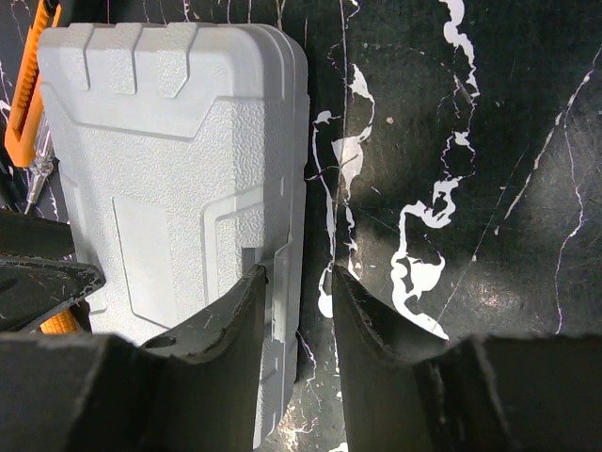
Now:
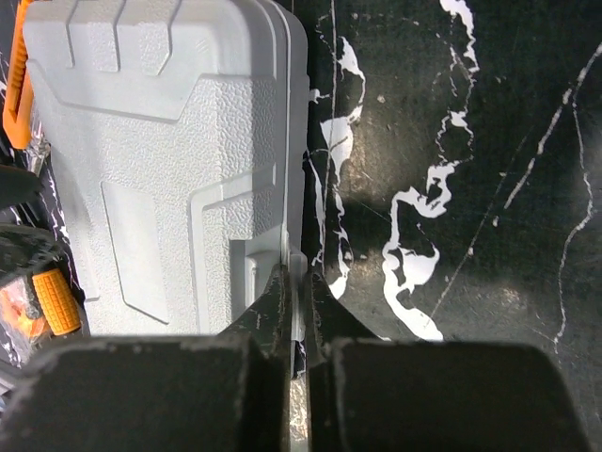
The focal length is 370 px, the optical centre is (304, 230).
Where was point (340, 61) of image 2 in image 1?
[351, 86]
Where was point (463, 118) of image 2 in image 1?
[466, 137]
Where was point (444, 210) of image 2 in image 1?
[449, 221]
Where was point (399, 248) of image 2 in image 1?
[407, 257]
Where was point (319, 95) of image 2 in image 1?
[330, 116]
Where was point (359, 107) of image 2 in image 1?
[369, 128]
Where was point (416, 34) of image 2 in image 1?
[422, 62]
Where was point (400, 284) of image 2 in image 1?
[408, 291]
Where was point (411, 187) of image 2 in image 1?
[418, 201]
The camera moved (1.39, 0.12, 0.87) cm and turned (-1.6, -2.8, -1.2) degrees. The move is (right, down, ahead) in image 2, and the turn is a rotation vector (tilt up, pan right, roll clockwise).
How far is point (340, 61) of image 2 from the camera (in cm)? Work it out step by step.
Match in image 1: (351, 86)
Lens distortion: small
Without the rotation = (351, 86) rotated by (1.6, 2.8, 1.2) degrees = (373, 74)
Parallax in x = 373 − 340 = 33 px
Pixels from centre = 373 − 304 = 69 px
Depth = (focal length × move right − pixels from centre × move ahead) / parallax = (370 × 1.39 − 69 × 0.87) / 33 = (514.3 − 60.03) / 33 = 454.27 / 33 = 13.8 cm
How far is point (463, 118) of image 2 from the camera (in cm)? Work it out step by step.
Match in image 1: (466, 137)
Lens distortion: small
Without the rotation = (466, 137) rotated by (1.6, 2.8, 1.2) degrees = (491, 127)
Parallax in x = 491 − 463 = 28 px
Pixels from centre = 491 − 304 = 187 px
Depth = (focal length × move right − pixels from centre × move ahead) / parallax = (370 × 1.39 − 187 × 0.87) / 28 = (514.3 − 162.69) / 28 = 351.61 / 28 = 12.6 cm
